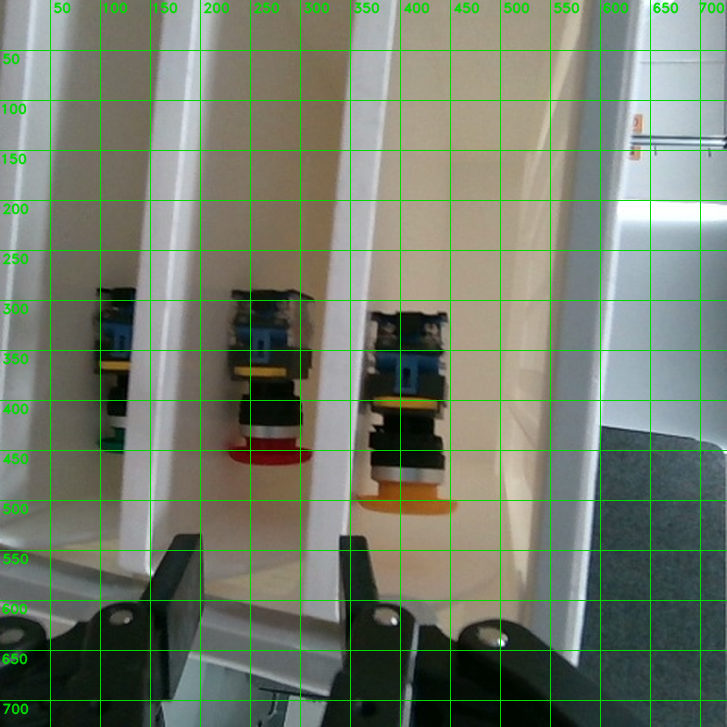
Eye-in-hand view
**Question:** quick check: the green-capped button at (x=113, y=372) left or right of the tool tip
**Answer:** Left

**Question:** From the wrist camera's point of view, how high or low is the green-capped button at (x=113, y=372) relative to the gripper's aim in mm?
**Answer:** 48 mm up

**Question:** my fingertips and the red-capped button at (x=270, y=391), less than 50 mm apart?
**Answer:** Nope

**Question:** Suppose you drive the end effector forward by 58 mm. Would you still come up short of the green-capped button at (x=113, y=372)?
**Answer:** Yep

